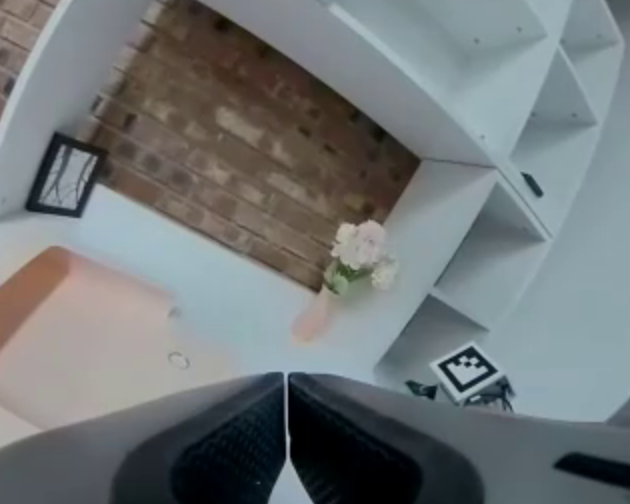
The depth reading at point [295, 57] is 53.8 centimetres.
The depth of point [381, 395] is 9.3 centimetres.
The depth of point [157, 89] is 54.9 centimetres.
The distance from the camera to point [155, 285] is 39.7 centimetres.
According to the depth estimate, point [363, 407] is 8.4 centimetres from the camera.
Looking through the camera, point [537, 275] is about 64.1 centimetres away.
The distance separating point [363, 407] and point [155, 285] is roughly 39.5 centimetres.
